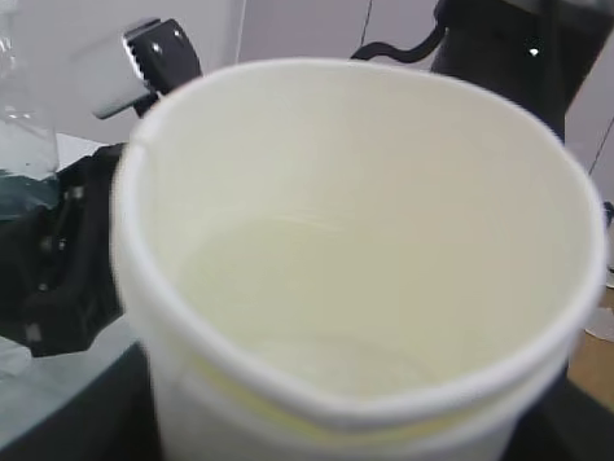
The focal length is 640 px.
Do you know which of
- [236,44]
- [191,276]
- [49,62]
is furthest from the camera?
[236,44]

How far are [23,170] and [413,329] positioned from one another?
0.595ft

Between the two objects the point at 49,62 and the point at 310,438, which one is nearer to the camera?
the point at 310,438

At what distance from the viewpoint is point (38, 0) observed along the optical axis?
0.82m

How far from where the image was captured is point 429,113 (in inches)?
4.29

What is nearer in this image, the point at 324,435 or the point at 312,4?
the point at 324,435

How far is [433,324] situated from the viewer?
0.414 feet

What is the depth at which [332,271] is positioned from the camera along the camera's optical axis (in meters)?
0.13

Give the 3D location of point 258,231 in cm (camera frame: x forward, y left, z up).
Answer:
(12.2, 0.9, 0.0)

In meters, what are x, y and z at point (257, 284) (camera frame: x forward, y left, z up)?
(0.128, 0.010, -0.011)

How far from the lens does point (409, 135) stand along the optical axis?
0.11 metres

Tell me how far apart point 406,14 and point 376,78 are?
186.1cm

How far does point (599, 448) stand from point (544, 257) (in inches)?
1.16

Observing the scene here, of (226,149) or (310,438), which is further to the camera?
(226,149)

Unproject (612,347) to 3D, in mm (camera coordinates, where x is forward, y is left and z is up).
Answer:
(1886, -894, -342)

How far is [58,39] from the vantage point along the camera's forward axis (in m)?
0.90

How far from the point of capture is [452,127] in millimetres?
108

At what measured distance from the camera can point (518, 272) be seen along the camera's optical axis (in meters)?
0.10

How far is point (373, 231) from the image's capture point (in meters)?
0.12

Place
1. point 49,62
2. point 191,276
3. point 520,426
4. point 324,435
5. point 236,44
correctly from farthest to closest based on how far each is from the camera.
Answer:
point 236,44 → point 49,62 → point 191,276 → point 520,426 → point 324,435

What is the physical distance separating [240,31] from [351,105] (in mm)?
1862

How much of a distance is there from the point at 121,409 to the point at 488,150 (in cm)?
6.9
